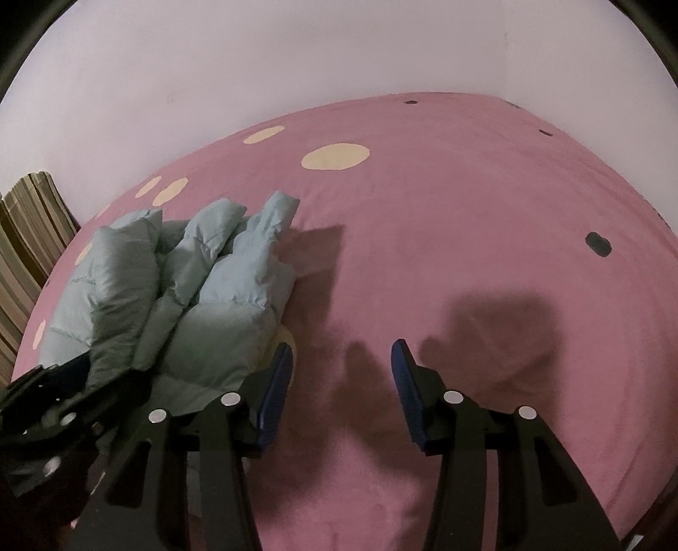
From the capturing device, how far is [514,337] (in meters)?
0.15

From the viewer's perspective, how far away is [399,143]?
38.1 cm

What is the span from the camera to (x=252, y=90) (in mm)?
580

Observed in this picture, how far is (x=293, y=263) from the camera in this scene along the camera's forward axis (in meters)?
0.23

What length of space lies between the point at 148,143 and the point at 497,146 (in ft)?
3.26

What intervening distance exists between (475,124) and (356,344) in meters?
0.52

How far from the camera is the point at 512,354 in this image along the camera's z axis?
14.5 centimetres

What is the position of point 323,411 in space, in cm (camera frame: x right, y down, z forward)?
(-1.3, 7.8, 14.7)

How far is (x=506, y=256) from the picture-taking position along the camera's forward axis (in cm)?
19.8

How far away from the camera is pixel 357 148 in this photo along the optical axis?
38.9 centimetres

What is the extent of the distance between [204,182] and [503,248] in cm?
52.5

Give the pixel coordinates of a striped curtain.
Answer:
(30, 237)

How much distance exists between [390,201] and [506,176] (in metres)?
0.18

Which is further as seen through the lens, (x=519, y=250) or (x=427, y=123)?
(x=427, y=123)

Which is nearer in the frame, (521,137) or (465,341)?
(465,341)

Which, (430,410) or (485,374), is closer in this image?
(430,410)

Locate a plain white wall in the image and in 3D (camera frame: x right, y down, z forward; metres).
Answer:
(297, 64), at (-0.136, -0.642, 0.542)

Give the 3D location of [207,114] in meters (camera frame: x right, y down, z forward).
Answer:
(-0.427, -0.534, 0.599)

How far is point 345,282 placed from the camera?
21.1 centimetres
